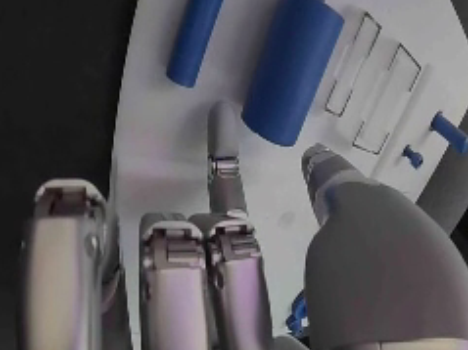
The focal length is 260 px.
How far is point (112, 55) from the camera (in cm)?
10.2
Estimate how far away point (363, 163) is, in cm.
23.2
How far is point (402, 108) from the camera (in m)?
0.22
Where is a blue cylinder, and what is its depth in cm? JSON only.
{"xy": [304, 30], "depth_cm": 10.8}
